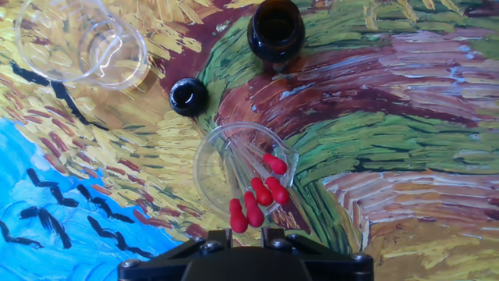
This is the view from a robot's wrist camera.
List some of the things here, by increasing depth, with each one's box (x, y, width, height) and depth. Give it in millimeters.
1. brown glass bottle: [247, 0, 58, 64]; 311 mm
2. black bottle cap: [170, 78, 39, 39]; 390 mm
3. clear plastic cup: [193, 122, 106, 97]; 409 mm
4. clear beaker: [16, 0, 132, 90]; 411 mm

